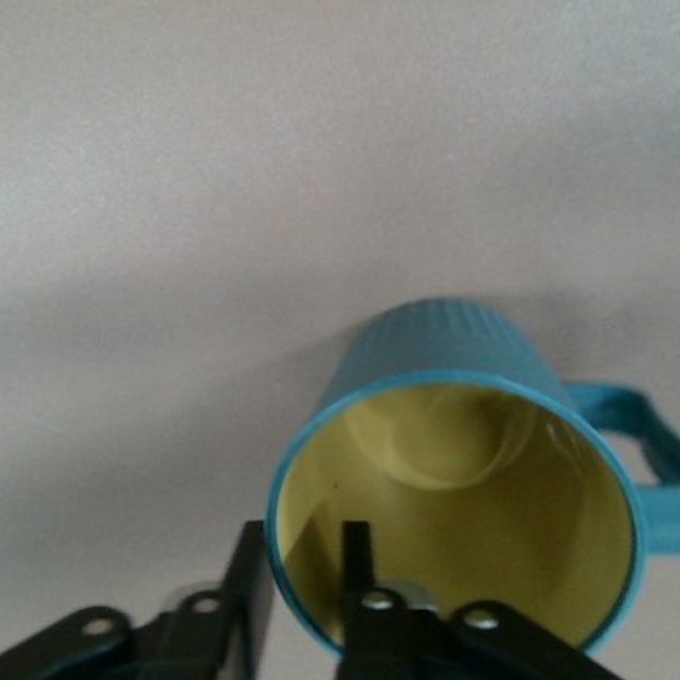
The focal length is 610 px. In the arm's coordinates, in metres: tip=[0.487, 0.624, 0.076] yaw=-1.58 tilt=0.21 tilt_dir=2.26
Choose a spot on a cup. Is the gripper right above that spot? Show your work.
Cup: pixel (444, 436)
Spot straight below the gripper: (306, 554)
Offset right in the picture ≈ 0.037 m
Offset up in the picture ≈ 0.009 m
Picture right, in the arm's axes = (cos(yaw), sin(yaw)) = (cos(-1.58), sin(-1.58)) = (-0.009, -1.000)
Picture up, in the arm's axes = (-sin(yaw), cos(yaw)) = (1.000, -0.009)
Move = offset right × picture right + offset up × picture up = 0.037 × (-0.009, -1.000) + 0.009 × (1.000, -0.009) = (0.009, -0.037) m
Goal = tip + move = (0.487, 0.624) + (0.009, -0.037) = (0.496, 0.587) m
Distance to move = √(0.009² + (-0.037)²) = 0.038 m
Lined up (within 0.02 m)? 0.038 ≥ 0.02, so no
